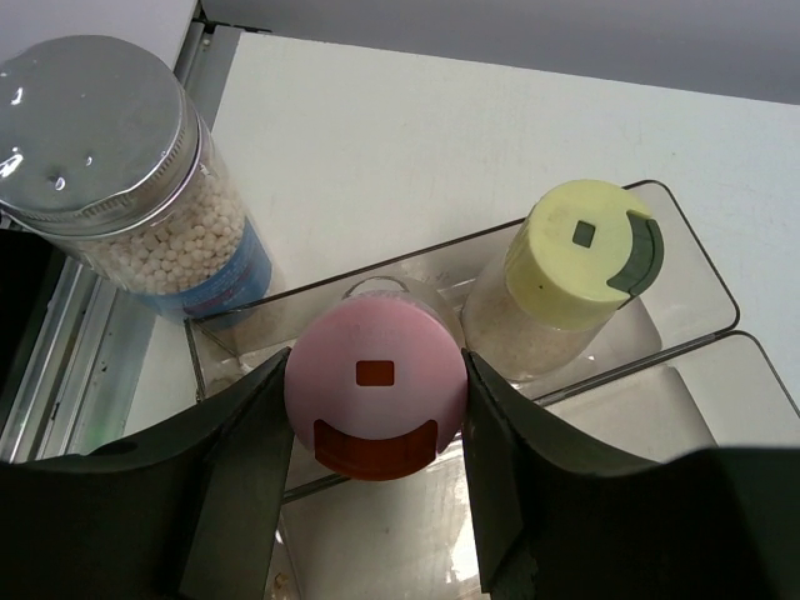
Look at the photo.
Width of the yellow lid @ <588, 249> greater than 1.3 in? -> Yes.
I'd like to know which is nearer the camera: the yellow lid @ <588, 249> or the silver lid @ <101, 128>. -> I'd say the silver lid.
